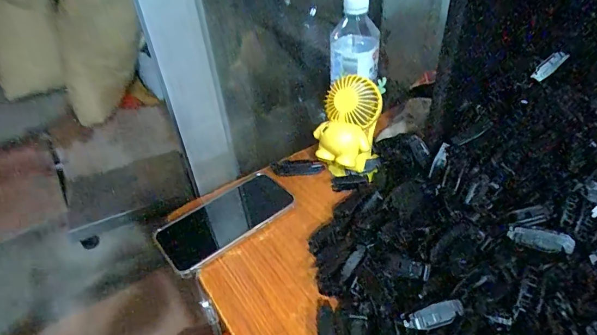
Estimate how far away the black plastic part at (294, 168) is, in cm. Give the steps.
Edges: (271, 167), (324, 166)
True size ≈ 7.6 cm
Size in pixels = √((324 − 271)² + (167 − 166)²) = 53 px
Focal length ≈ 370 px
Depth = focal length × true size / size in pixels = 370 × 7.6 / 53 = 53.1 cm
